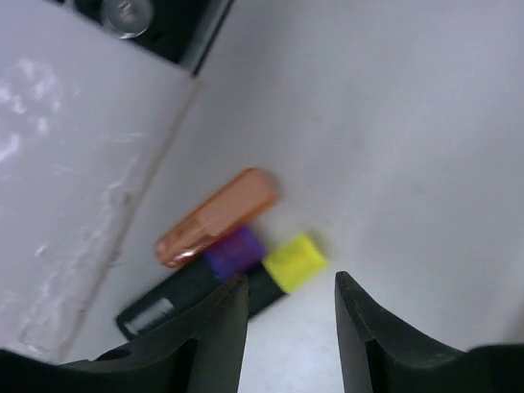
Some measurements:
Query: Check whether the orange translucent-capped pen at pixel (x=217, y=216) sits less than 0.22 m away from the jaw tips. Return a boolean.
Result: True
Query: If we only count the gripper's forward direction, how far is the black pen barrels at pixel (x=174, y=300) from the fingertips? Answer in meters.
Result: 0.038 m
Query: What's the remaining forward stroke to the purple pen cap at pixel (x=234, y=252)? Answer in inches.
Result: 2.4 in
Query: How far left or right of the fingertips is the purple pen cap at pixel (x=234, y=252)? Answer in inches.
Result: 1.5 in left
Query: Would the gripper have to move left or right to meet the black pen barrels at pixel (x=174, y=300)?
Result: Left
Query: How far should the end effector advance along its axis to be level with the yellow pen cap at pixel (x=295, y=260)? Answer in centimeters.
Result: 5.8 cm
